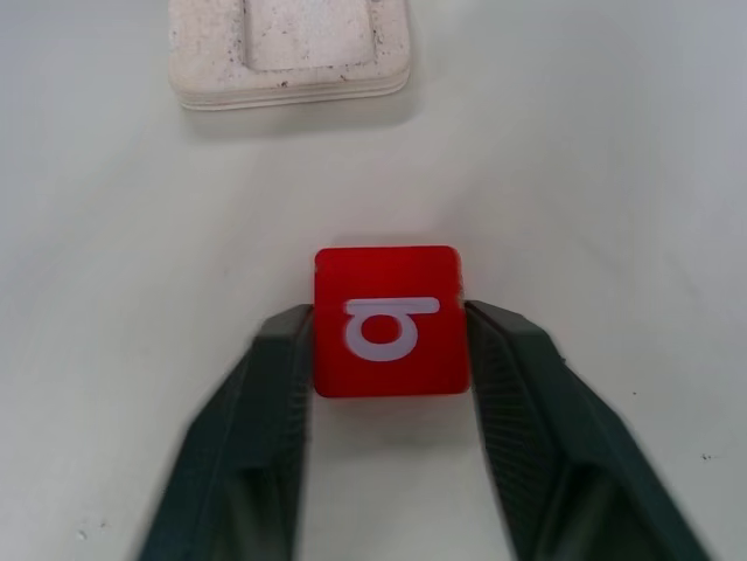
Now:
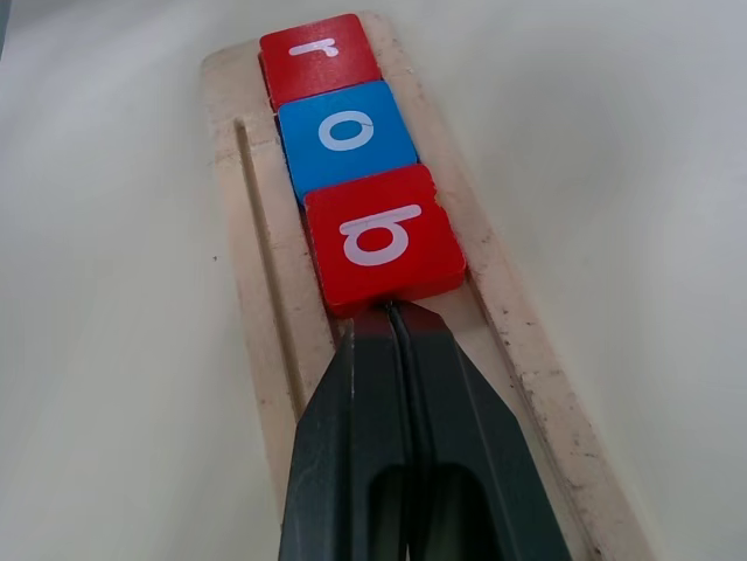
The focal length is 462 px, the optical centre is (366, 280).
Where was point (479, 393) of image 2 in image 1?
on the gripper
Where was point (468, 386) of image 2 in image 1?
on the gripper
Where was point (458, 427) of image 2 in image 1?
on the gripper
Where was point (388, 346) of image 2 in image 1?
on the gripper
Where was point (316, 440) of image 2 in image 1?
on the gripper
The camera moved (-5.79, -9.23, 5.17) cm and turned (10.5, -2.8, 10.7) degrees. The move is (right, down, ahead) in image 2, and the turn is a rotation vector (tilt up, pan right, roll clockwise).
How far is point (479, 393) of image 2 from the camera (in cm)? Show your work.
In image 1: it moves with the camera, so can't triangulate
Depth ≈ 6.9 cm
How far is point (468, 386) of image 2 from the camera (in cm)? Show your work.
In image 1: it moves with the camera, so can't triangulate
Depth ≈ 6.9 cm
